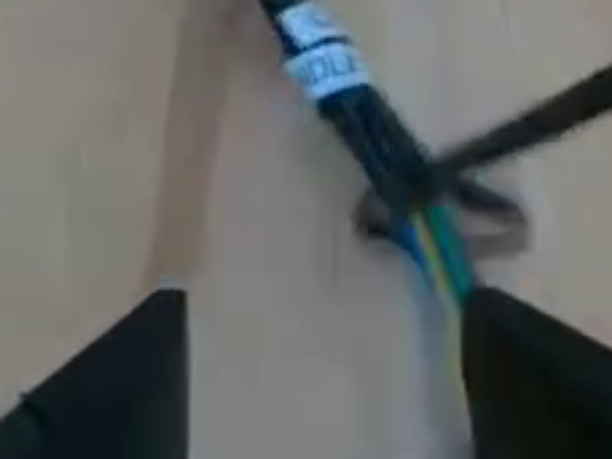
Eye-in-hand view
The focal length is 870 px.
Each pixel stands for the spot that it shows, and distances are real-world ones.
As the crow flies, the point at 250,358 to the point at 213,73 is 6 cm.
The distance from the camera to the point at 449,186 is 17 cm.
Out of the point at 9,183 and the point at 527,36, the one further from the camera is the point at 527,36.
